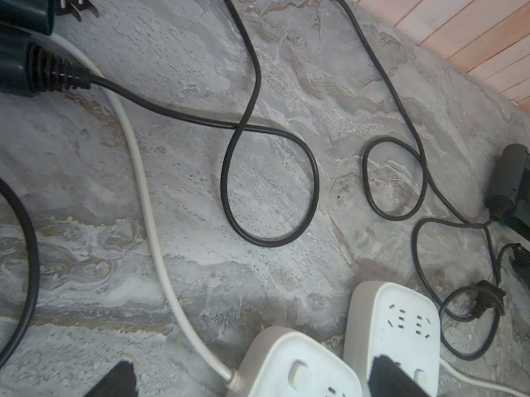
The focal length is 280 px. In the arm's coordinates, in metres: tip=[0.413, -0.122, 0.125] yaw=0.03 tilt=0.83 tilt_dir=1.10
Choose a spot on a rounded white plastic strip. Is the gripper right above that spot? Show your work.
Rounded white plastic strip: pixel (229, 373)
Going straight down, the gripper lands at: (184, 331)
Error right in the image ≈ 0.029 m
Error up in the image ≈ -0.025 m
Image right, in the arm's axes = (cos(yaw), sin(yaw)) = (cos(0.03), sin(0.03)) = (1.000, 0.030)
Image up, in the arm's axes = (-sin(yaw), cos(yaw)) = (-0.030, 1.000)
Move = error right * image right + error up * image up = 0.029 * (1.000, 0.030) + (-0.025) * (-0.030, 1.000) = (0.030, -0.024) m
New position = tip + move = (0.413, -0.122) + (0.030, -0.024) = (0.443, -0.146) m
Length of the move = sqrt(0.030^2 + (-0.024)^2) = 0.038 m
Lined up (within 0.02 m)? 0.038 >= 0.02, so no
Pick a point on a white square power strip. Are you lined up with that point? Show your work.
White square power strip: pixel (392, 319)
Going straight down, the gripper lands at: (184, 331)
Error right in the image ≈ 0.175 m
Error up in the image ≈ -0.001 m
Image right, in the arm's axes = (cos(yaw), sin(yaw)) = (cos(0.03), sin(0.03)) = (1.000, 0.030)
Image up, in the arm's axes = (-sin(yaw), cos(yaw)) = (-0.030, 1.000)
Move = error right * image right + error up * image up = 0.175 * (1.000, 0.030) + (-0.001) * (-0.030, 1.000) = (0.175, 0.004) m
New position = tip + move = (0.413, -0.122) + (0.175, 0.004) = (0.588, -0.118) m
Length of the move = sqrt(0.175^2 + 0.004^2) = 0.175 m
Lined up (within 0.02 m)? 0.175 >= 0.02, so no
